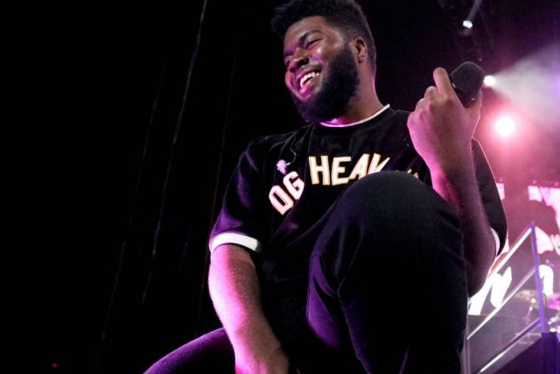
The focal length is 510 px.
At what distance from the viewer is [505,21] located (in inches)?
276

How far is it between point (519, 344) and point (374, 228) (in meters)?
6.39

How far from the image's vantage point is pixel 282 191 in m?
1.35

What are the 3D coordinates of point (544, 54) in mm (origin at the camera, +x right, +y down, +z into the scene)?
(3894, -1946, 7308)

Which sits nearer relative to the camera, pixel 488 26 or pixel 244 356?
pixel 244 356

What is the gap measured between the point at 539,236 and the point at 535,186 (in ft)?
2.88

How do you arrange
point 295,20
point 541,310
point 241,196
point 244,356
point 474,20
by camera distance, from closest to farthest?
point 244,356, point 241,196, point 295,20, point 541,310, point 474,20

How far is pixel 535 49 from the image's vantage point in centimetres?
734

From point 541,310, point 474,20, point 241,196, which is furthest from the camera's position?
point 474,20

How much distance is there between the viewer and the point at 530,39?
7290mm

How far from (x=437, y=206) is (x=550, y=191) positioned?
7.97m

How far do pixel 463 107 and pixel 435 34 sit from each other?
271 inches

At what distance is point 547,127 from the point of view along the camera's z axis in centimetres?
790

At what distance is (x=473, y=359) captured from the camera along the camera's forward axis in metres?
6.28

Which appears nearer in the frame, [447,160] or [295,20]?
[447,160]

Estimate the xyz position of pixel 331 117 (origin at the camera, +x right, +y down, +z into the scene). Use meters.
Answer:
(0.16, -0.21, 1.54)

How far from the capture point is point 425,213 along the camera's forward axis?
67 centimetres

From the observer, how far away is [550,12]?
22.5 ft

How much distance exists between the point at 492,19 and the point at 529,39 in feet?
2.99

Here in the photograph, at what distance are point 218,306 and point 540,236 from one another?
7297 millimetres

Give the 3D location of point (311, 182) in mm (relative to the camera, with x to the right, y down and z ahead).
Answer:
(79, -11, 1292)

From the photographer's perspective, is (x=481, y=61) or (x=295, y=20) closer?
(x=295, y=20)

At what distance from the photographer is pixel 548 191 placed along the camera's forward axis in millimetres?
7617
